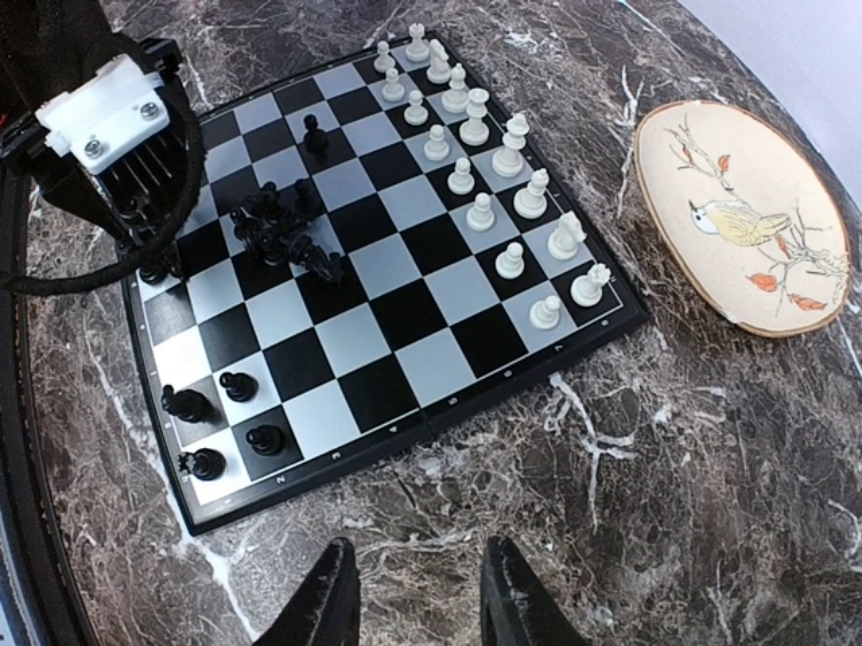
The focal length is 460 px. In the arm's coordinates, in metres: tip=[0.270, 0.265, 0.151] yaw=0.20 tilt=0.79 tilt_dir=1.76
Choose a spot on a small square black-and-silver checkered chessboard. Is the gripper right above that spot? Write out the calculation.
Small square black-and-silver checkered chessboard: at (367, 366)
Going straight down, the gripper lands at: (418, 517)
Gap right in the picture ≈ -0.026 m
Gap up in the picture ≈ 0.077 m
Picture right, in the arm's axes = (cos(yaw), sin(yaw)) = (cos(0.20), sin(0.20)) = (0.980, 0.199)
Picture up, in the arm's axes = (-sin(yaw), cos(yaw)) = (-0.199, 0.980)
Move = gap right × picture right + gap up × picture up = -0.026 × (0.980, 0.199) + 0.077 × (-0.199, 0.980) = (-0.041, 0.070) m
Target = tip + move = (0.270, 0.265) + (-0.041, 0.070) = (0.229, 0.335) m
Length of the move = √((-0.041)² + 0.070²) = 0.081 m
Lined up (within 0.02 m)? 0.081 ≥ 0.02, so no
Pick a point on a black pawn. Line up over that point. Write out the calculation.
Black pawn: at (264, 438)
Going straight down, the gripper lands at: (418, 517)
Gap right in the picture ≈ -0.075 m
Gap up in the picture ≈ 0.038 m
Picture right, in the arm's axes = (cos(yaw), sin(yaw)) = (cos(0.20), sin(0.20)) = (0.980, 0.199)
Picture up, in the arm's axes = (-sin(yaw), cos(yaw)) = (-0.199, 0.980)
Move = gap right × picture right + gap up × picture up = -0.075 × (0.980, 0.199) + 0.038 × (-0.199, 0.980) = (-0.081, 0.022) m
Target = tip + move = (0.270, 0.265) + (-0.081, 0.022) = (0.189, 0.287) m
Length of the move = √((-0.081)² + 0.022²) = 0.084 m
Lined up to begin with (within 0.02 m)? 0.084 ≥ 0.02, so no
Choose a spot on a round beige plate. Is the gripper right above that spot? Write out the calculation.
Round beige plate: at (746, 216)
Going straight down, the gripper lands at: (418, 517)
Gap right in the picture ≈ 0.241 m
Gap up in the picture ≈ 0.184 m
Picture right, in the arm's axes = (cos(yaw), sin(yaw)) = (cos(0.20), sin(0.20)) = (0.980, 0.199)
Picture up, in the arm's axes = (-sin(yaw), cos(yaw)) = (-0.199, 0.980)
Move = gap right × picture right + gap up × picture up = 0.241 × (0.980, 0.199) + 0.184 × (-0.199, 0.980) = (0.200, 0.228) m
Target = tip + move = (0.270, 0.265) + (0.200, 0.228) = (0.470, 0.493) m
Length of the move = √(0.200² + 0.228²) = 0.303 m
Lined up (within 0.02 m)? 0.303 ≥ 0.02, so no
